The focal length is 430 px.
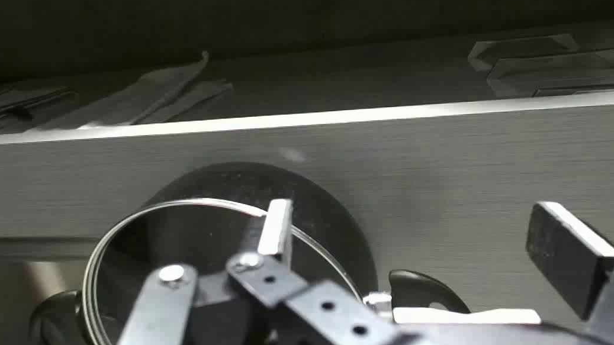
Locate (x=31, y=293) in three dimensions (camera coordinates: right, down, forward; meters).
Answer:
(-0.340, 0.150, 0.556)

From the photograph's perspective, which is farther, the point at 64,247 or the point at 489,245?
the point at 64,247

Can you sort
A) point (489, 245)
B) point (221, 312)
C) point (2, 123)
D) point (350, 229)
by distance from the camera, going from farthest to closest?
point (2, 123) → point (489, 245) → point (350, 229) → point (221, 312)

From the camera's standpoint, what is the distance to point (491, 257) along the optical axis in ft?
1.318

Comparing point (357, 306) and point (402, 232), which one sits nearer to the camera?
point (357, 306)

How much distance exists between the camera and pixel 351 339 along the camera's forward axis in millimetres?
82

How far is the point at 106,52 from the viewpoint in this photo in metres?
1.186

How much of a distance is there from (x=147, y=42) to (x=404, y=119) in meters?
0.970

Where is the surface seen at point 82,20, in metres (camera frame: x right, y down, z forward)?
(-0.585, -0.398, 1.162)

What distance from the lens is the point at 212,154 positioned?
421mm

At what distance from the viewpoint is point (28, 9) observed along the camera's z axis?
3.886 feet

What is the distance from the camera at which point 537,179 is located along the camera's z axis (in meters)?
0.363

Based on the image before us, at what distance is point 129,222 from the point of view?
0.337 meters

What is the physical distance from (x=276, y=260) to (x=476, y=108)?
0.296m

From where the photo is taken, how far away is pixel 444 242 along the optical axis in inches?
15.97

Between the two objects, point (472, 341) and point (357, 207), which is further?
point (357, 207)

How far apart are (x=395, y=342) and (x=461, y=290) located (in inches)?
14.89

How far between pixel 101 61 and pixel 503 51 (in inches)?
39.76

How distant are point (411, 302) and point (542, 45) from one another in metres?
0.635

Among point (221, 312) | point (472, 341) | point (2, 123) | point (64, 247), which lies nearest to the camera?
point (472, 341)

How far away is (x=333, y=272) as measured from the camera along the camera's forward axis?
0.327 m

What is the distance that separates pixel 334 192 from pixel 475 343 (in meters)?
0.321

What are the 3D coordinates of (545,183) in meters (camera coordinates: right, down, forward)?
(0.204, 0.010, 0.363)
